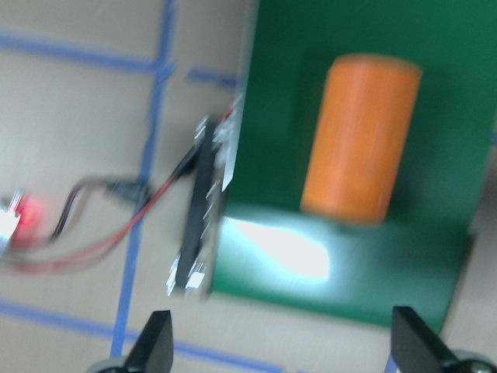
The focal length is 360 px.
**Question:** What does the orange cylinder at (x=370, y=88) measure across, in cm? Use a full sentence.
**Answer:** Side to side, the width of the orange cylinder at (x=370, y=88) is about 4.8cm.

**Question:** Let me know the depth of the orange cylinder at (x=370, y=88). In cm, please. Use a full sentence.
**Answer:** The depth of the orange cylinder at (x=370, y=88) is 18.7cm.

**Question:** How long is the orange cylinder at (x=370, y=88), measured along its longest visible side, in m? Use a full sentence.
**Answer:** Taking its longest dimension, the orange cylinder at (x=370, y=88) measures about 0.096m.

